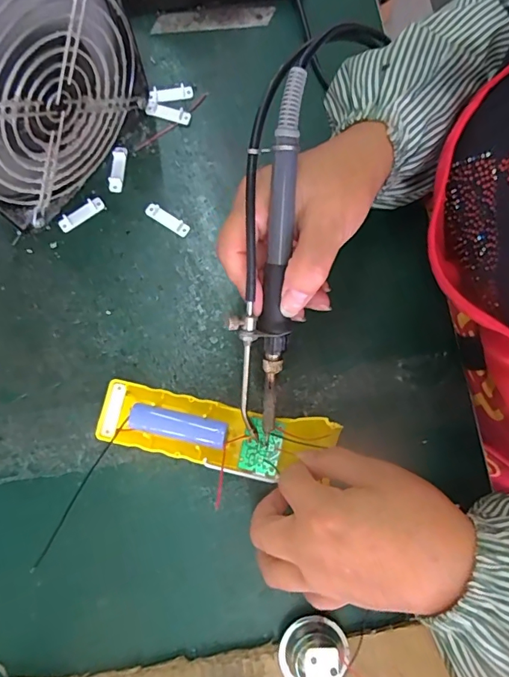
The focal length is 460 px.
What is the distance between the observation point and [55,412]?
0.328 m

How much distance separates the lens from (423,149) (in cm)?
28.3

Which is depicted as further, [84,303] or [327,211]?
[84,303]

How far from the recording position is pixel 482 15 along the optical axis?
28.7 cm

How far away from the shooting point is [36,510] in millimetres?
316

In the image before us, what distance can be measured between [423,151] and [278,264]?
0.123m

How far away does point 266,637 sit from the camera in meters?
0.309

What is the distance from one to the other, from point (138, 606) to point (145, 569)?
0.076ft

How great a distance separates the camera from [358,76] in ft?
0.924

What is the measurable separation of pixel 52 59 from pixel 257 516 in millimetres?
293

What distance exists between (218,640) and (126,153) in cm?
36.3

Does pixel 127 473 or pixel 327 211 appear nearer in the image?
pixel 327 211

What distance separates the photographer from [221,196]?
1.189 feet

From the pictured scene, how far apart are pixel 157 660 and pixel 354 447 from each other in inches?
7.56

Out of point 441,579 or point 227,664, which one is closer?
point 441,579

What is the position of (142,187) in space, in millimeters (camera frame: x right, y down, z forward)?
(-88, -119, 363)

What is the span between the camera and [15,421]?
0.326 metres

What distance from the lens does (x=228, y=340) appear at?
34.0 centimetres

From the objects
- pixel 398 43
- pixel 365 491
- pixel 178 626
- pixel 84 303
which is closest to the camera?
pixel 365 491

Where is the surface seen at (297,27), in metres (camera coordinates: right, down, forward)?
(0.037, -0.269, 0.398)

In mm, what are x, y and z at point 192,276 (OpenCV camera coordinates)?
(-47, -47, 349)

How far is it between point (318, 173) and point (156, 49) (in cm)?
22.9

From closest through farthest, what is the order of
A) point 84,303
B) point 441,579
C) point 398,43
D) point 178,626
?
point 441,579 < point 398,43 < point 178,626 < point 84,303
